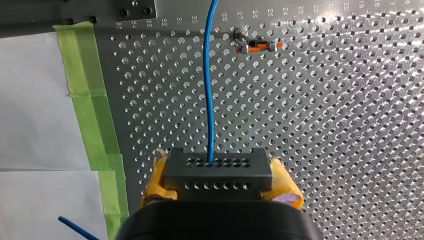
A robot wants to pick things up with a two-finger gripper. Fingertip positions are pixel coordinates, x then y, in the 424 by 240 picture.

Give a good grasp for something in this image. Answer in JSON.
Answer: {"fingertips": [[255, 27], [255, 60]]}

